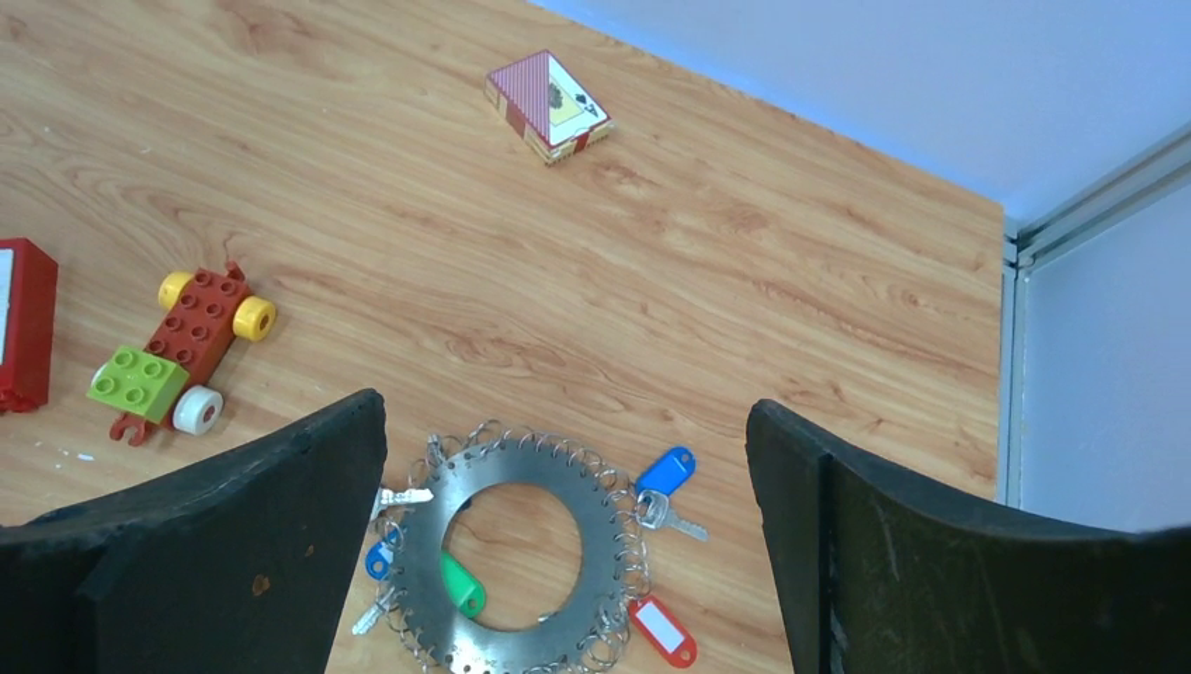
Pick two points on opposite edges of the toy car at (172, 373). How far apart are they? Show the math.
Actual size ≈ 10.6 cm
Endpoints: (132, 430), (243, 276)
Apparent size = √((243 − 132)² + (430 − 276)²) = 190 px
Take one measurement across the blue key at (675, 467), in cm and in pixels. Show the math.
Actual size ≈ 3.8 cm
Endpoints: (650, 490), (691, 453)
Apparent size = √((691 − 650)² + (490 − 453)²) = 55 px
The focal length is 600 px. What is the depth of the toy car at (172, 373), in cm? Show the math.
Depth = focal length × actual size ÷ apparent size = 600 × 10.6 ÷ 190 = 33.5 cm
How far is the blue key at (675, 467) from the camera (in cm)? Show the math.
Depth = focal length × actual size ÷ apparent size = 600 × 3.8 ÷ 55 = 41.5 cm
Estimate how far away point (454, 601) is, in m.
0.35
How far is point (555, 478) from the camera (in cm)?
38.6
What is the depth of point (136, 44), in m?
0.46
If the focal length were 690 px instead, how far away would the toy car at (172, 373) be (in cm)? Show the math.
Depth = focal length × actual size ÷ apparent size = 690 × 10.6 ÷ 190 = 38.5 cm
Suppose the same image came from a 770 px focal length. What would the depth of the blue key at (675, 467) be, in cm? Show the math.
Depth = focal length × actual size ÷ apparent size = 770 × 3.8 ÷ 55 = 53.2 cm
